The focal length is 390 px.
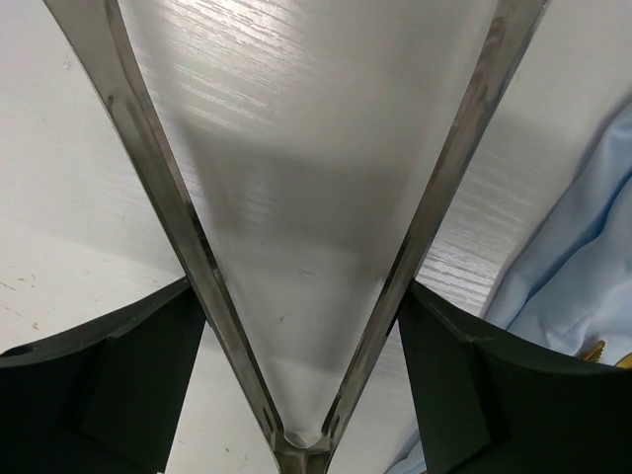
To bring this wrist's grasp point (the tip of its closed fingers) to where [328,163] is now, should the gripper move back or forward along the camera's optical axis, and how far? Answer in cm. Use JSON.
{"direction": "back", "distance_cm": 2.2}

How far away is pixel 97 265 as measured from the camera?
0.495 ft

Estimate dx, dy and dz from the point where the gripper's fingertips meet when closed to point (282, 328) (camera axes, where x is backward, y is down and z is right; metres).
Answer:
(-0.013, 0.020, -0.008)

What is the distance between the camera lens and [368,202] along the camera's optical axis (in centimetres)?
13.3

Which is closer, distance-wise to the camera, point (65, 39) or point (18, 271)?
point (65, 39)

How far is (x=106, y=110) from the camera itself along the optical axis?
0.382 feet

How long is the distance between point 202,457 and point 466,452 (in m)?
0.178

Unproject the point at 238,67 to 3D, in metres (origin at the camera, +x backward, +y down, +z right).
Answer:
(-0.114, -0.051, -0.023)

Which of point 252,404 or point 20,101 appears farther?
point 252,404

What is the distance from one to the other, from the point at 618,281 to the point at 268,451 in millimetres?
178

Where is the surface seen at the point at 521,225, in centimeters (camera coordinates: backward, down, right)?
(-13.5, -0.5, 7.2)

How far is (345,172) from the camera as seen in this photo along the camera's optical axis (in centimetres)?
12.9

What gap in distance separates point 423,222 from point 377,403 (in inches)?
3.86

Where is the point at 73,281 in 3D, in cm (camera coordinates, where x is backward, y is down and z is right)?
(-15.6, 1.7, -9.8)

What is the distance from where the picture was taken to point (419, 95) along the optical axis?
11.6 centimetres

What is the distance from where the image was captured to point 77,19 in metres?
0.108

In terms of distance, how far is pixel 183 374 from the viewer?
0.125 meters

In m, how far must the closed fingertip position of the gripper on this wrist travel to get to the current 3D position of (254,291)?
0.019

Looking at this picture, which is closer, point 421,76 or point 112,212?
point 421,76

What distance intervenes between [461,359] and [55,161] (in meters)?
0.139

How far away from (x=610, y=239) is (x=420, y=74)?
78mm

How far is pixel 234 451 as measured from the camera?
0.207 meters

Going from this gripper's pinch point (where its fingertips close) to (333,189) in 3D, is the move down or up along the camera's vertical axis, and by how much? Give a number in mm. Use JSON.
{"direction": "up", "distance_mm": 34}

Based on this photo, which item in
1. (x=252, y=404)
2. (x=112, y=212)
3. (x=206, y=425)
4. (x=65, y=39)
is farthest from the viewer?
(x=206, y=425)

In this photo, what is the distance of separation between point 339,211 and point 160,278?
7.6 centimetres

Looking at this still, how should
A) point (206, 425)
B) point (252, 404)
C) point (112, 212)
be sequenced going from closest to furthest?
point (112, 212) < point (252, 404) < point (206, 425)

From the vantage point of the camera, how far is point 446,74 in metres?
0.113
